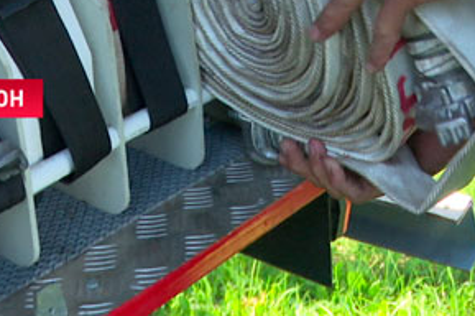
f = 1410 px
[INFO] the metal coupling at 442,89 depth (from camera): 1125mm
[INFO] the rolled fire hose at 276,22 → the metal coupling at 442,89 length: 183mm
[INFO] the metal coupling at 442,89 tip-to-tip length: 104mm
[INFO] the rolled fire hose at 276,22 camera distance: 1235mm
